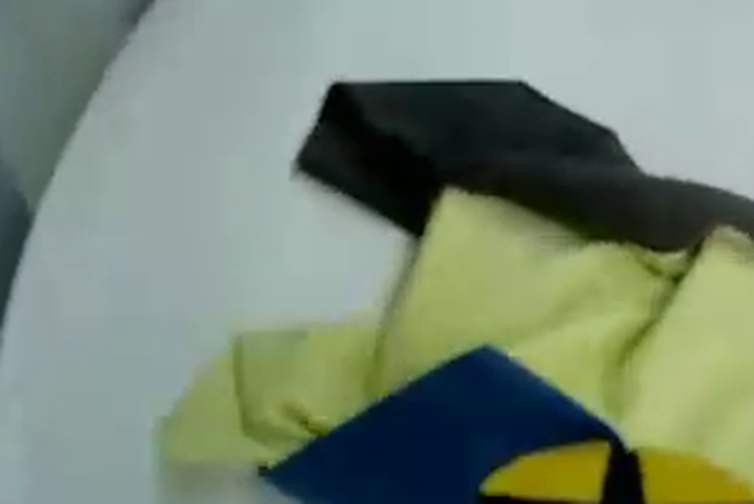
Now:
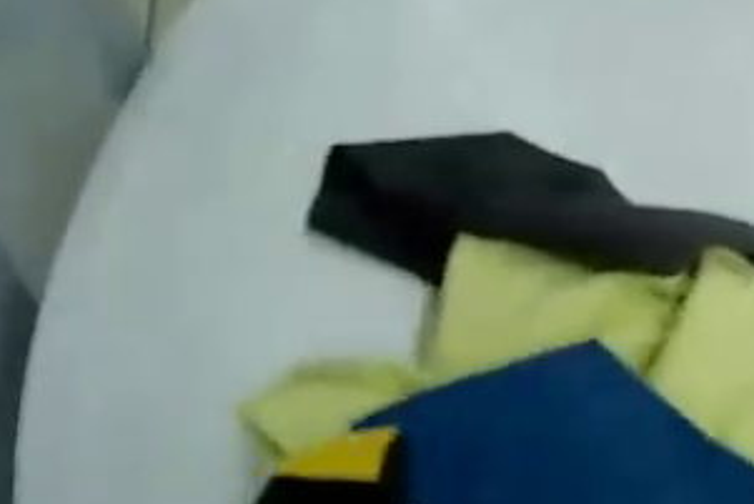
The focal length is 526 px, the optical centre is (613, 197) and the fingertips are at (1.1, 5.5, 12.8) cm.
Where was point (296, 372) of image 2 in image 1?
[238, 344]
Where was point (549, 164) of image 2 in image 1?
[559, 119]
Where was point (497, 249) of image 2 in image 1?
[487, 207]
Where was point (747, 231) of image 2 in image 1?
out of view
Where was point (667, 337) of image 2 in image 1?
[656, 318]
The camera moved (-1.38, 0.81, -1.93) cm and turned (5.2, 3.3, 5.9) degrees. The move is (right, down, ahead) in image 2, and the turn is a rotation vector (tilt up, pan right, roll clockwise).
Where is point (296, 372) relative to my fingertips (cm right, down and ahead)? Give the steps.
In image 1: (238, 344)
Lens distortion: too large to triangulate
Depth by eye ≈ 17.9 cm
Right of the camera ≈ -13.0 cm
Down from the camera ≈ 7.2 cm
Offset = (right, down, depth) - fingertips = (-13.0, 7.2, 17.9) - (1.1, 5.5, 12.8) = (-14.1, 1.7, 5.1) cm
Is that point where the fingertips would close? no
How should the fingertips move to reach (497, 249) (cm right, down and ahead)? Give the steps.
In image 1: (487, 207)
Lens distortion: small
With the camera's turn undone = (487, 207) rotated by (-5.2, -3.3, -5.9) degrees = (458, 270)
Shift in x = 458 - 497 = -39 px
Pixels from centre = 458 - 613 = -155 px
Depth = (focal length × move right - pixels from centre × move ahead) / shift = (526 × (-1.38) - (-155) × (-1.93)) / (-39) = (-725.88 - 299.15) / (-39) = -1025.03 / (-39) = 26.3 cm
Right of the camera = (x - centre x) × depth / focal length = (497 - 613) × 26.3 / 526 = -5.8 cm
Down from the camera = (y - centre y) × depth / focal length = (249 - 197) × 26.3 / 526 = 2.6 cm
Offset = (right, down, depth) - fingertips = (-5.8, 2.6, 26.3) - (1.1, 5.5, 12.8) = (-6.9, -2.9, 13.5) cm
Is that point where the fingertips would close? no
